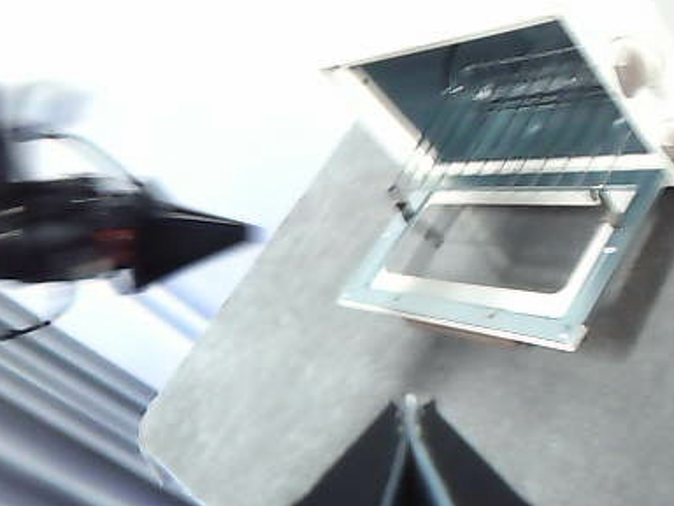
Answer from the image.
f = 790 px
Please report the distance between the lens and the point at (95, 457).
162 centimetres
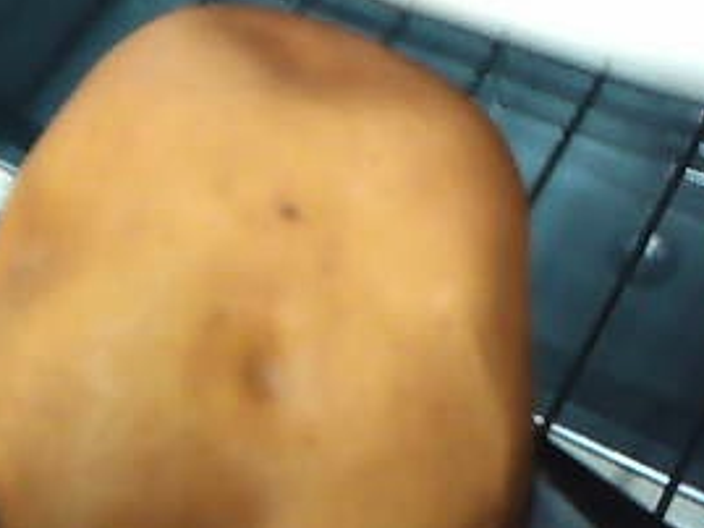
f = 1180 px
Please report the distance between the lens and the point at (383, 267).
10 centimetres
